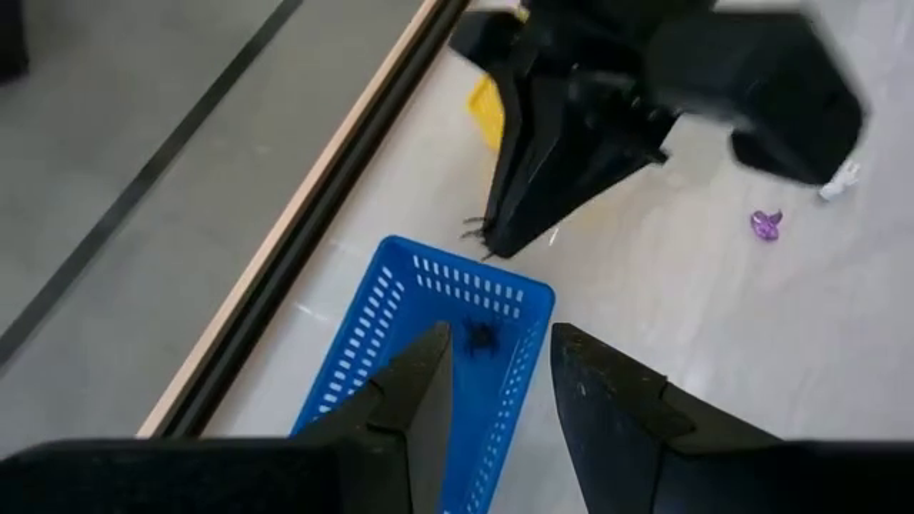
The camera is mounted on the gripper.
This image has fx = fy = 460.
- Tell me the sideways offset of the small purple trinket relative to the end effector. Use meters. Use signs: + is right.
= 0.208
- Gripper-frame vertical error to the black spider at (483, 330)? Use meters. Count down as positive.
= 0.098
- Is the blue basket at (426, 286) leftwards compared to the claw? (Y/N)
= Y
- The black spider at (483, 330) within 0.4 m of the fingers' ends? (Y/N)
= Y
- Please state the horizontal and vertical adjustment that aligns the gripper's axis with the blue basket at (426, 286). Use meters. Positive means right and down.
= -0.035, 0.072
